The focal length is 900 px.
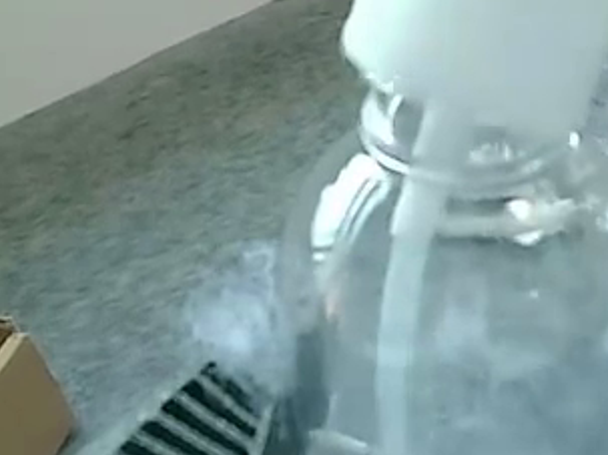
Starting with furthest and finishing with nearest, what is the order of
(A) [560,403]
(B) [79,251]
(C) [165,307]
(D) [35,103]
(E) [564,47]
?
(D) [35,103], (B) [79,251], (C) [165,307], (A) [560,403], (E) [564,47]

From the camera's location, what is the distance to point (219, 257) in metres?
0.351

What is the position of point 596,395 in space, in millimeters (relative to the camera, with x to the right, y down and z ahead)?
(32, 18, 98)

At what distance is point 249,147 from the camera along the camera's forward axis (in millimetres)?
407

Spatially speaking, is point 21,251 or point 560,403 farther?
point 21,251

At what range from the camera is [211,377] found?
4.36 inches

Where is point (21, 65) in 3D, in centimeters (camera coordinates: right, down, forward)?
(-13.9, -8.1, 45.7)

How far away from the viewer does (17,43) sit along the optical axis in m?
0.451

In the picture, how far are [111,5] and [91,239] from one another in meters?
0.140

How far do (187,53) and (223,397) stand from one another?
408 mm

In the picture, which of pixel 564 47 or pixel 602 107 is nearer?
pixel 564 47

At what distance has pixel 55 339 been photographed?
13.35 inches

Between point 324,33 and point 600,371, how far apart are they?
396mm

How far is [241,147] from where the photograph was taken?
40.8 centimetres

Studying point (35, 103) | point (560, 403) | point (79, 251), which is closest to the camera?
point (560, 403)

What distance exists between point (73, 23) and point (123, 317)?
18.5cm

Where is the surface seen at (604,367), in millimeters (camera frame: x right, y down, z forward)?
(33, 15, 98)

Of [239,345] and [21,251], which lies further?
[21,251]

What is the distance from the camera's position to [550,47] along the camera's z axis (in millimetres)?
78

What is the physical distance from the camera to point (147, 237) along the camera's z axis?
14.73 inches

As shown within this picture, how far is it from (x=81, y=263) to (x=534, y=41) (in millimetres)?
315

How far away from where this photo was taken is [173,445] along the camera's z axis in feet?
0.335
